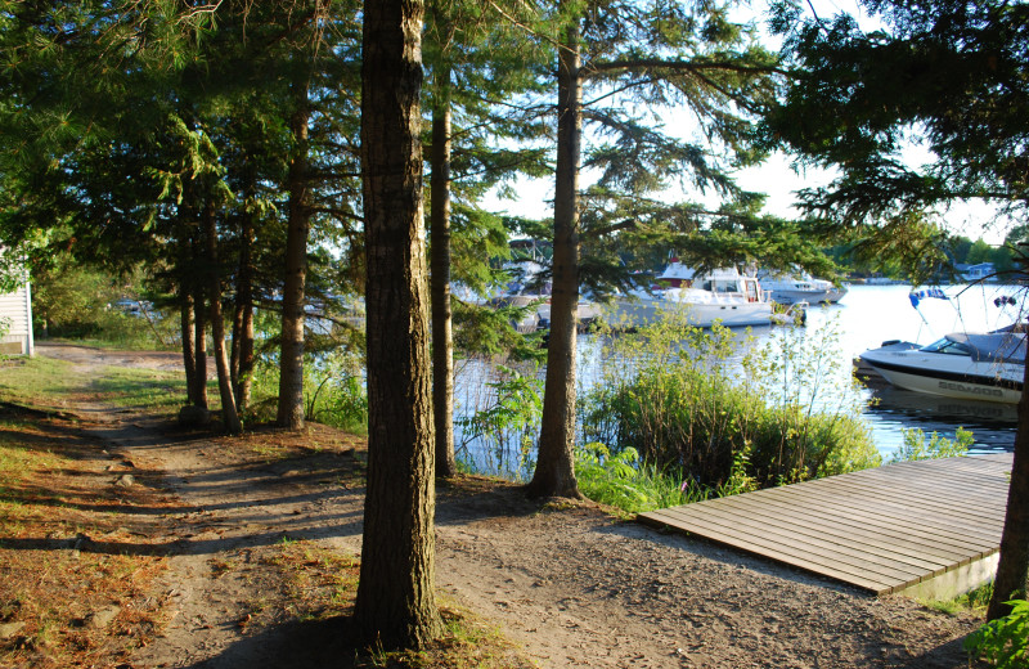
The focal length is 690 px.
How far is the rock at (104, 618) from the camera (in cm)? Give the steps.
Edges: (84, 623), (121, 610)
Actual span: about 21.8 cm
Span in pixels = sqrt((121 - 84)^2 + (623 - 610)^2) = 39 px
Distance = focal length * actual span / span in pixels = 690 * 21.8 / 39 = 385.7 cm
